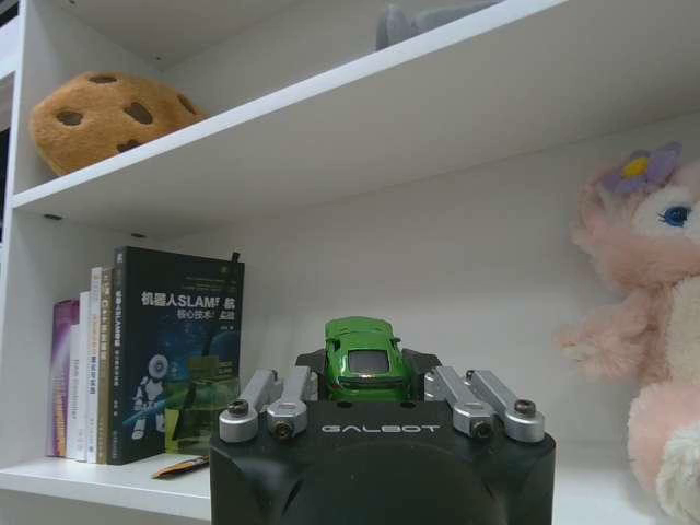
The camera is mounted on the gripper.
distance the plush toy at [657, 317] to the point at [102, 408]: 58cm
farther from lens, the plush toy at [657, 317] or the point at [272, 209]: the point at [272, 209]
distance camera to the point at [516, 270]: 49cm
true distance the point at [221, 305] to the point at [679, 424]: 47cm
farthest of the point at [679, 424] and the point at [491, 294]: the point at [491, 294]
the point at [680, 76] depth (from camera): 37cm
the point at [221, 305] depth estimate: 55cm
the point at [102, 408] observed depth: 51cm
